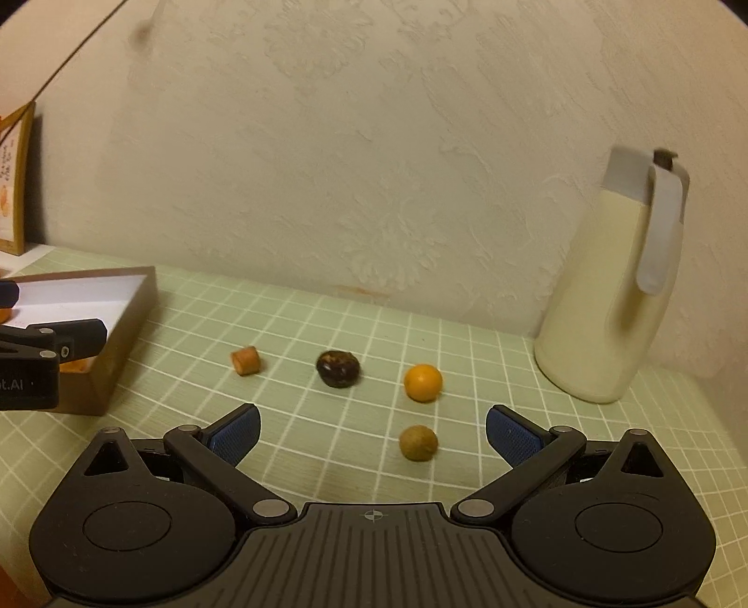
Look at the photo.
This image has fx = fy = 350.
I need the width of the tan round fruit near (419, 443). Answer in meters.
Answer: 0.028 m.
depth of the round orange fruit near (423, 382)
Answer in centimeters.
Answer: 29.3 cm.
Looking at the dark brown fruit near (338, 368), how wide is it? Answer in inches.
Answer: 1.6 in.
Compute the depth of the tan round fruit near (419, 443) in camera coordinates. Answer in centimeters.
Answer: 23.7 cm.
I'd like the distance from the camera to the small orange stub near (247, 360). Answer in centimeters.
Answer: 29.5 cm.
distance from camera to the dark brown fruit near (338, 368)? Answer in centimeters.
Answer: 30.0 cm.
